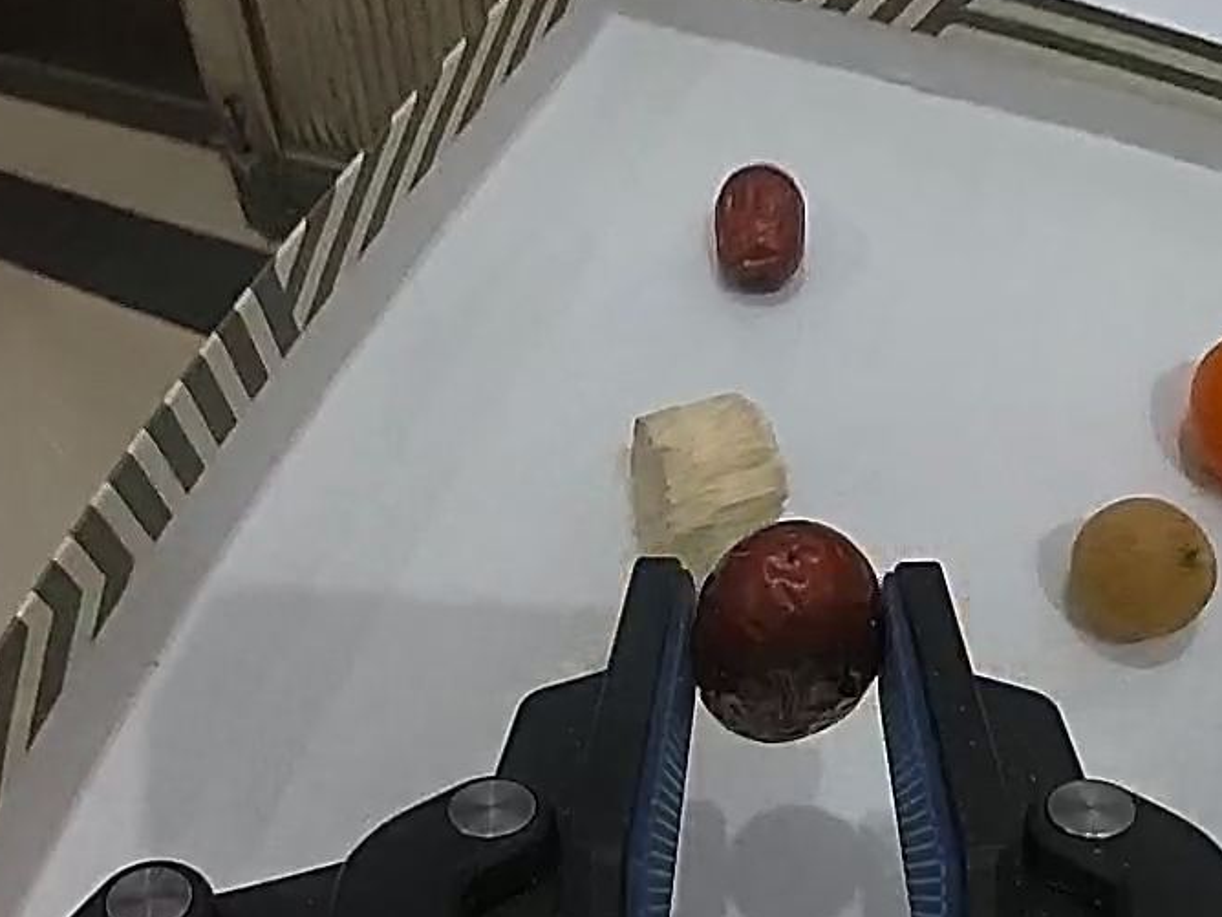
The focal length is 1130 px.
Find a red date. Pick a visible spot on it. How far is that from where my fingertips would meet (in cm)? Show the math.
Where the fingertips would meet: pixel (777, 628), depth ≈ 13.1 cm
Red date: pixel (758, 216), depth ≈ 23.4 cm
Forward = object depth − fingertip depth = 23.4 − 13.1 = 10.3 cm
Right of the fingertips ≈ -0.4 cm
Down from the fingertips ≈ -5.9 cm
Straight-line distance = √(forward² + right² + down²) = √(10.3² + (-0.4)² + (-5.9)²) = 11.9 cm
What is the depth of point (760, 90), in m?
0.28
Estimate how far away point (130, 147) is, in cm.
140.8
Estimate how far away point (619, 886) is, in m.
0.07
